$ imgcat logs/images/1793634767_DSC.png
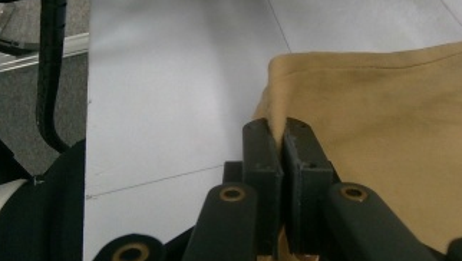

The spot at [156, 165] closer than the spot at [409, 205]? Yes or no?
no
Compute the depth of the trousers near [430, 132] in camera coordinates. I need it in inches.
4.5
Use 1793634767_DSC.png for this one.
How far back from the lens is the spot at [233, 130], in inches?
5.7
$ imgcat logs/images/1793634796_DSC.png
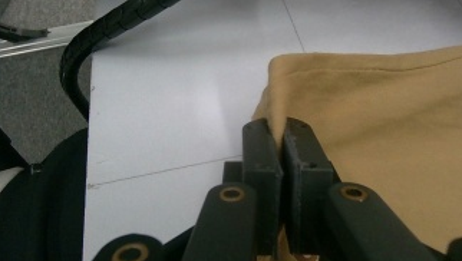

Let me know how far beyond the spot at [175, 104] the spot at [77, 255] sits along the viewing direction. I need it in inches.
1.3
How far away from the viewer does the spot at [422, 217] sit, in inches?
3.7
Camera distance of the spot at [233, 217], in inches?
2.5
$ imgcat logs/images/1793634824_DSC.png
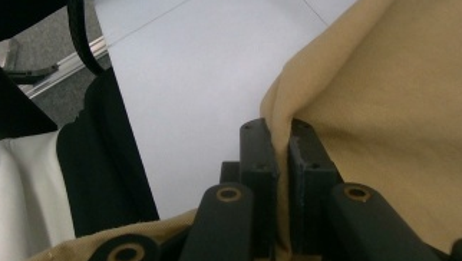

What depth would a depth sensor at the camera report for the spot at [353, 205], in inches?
2.6
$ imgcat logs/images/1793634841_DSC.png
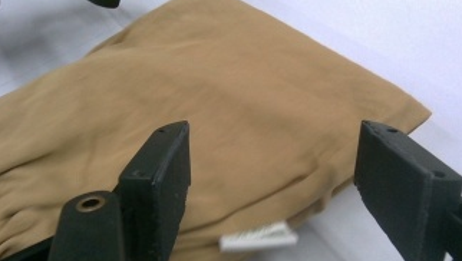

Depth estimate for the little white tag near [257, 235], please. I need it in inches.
4.9
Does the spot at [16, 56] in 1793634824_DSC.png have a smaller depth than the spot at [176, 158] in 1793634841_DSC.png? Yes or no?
no
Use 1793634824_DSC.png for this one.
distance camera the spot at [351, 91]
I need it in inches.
4.4
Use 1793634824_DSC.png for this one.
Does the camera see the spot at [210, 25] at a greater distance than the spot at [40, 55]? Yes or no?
no
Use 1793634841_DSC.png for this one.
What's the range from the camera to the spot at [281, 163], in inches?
5.2
